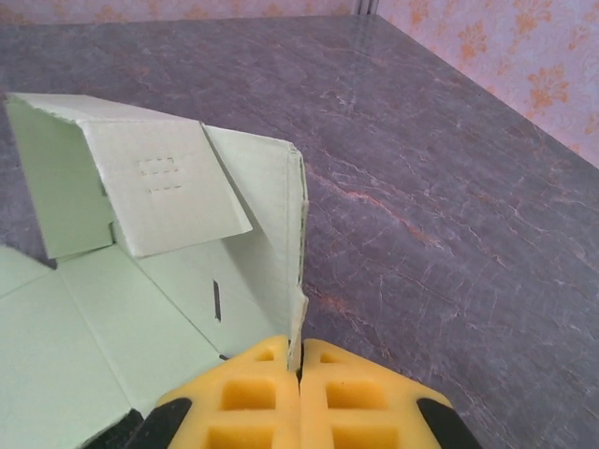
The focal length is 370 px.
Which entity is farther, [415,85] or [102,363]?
[415,85]

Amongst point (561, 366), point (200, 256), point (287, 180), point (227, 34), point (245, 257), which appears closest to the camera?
point (287, 180)

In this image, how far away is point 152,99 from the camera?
401 mm

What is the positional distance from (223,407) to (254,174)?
62mm

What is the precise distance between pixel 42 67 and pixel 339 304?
44.9 cm

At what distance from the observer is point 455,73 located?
52.8cm

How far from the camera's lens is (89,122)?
0.315 feet

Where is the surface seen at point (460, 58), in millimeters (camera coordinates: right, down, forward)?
(235, -245, 544)

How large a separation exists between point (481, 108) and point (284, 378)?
0.48 meters

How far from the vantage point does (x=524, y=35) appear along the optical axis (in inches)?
17.58

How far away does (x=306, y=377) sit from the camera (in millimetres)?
71

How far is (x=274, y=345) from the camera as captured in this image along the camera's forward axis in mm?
86

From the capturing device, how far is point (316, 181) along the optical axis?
1.080ft

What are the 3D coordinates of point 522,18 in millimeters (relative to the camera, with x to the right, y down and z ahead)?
(270, -250, 445)

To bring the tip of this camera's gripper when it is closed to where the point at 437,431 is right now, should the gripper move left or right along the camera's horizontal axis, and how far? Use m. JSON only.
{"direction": "right", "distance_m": 0.020}

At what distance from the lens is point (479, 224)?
0.31 metres

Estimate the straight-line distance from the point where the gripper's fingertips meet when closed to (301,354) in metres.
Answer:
0.01

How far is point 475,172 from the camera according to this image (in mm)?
361

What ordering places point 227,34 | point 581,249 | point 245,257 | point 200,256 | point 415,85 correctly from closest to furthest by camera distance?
point 245,257
point 200,256
point 581,249
point 415,85
point 227,34

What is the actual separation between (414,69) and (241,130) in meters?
0.29

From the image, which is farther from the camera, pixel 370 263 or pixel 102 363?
pixel 370 263

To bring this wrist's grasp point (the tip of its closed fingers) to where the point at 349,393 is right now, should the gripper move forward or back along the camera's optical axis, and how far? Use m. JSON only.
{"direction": "back", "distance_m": 0.023}

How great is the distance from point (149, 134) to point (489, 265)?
263 mm

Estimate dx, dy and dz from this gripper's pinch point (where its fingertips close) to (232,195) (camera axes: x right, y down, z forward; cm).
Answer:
(-2.1, -4.3, 1.5)

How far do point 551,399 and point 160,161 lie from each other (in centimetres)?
24.7

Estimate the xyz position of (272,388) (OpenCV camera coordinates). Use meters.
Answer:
(-0.006, 0.032, 0.069)

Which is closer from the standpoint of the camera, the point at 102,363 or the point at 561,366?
the point at 102,363
